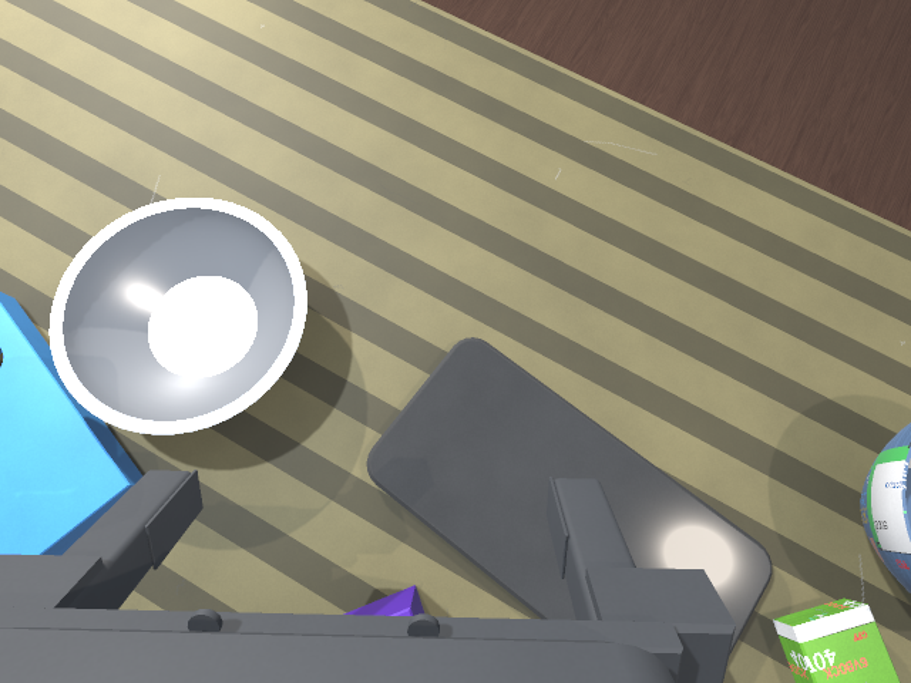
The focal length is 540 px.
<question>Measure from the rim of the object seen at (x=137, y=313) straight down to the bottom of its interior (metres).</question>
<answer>0.02</answer>
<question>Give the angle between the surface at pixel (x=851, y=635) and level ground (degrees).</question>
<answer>0</answer>
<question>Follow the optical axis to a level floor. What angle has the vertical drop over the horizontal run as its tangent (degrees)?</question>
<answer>74</answer>
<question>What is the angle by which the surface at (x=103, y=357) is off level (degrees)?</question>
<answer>45</answer>
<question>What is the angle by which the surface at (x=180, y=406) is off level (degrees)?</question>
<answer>44</answer>
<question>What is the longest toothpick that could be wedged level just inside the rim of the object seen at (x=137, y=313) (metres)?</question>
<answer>0.09</answer>
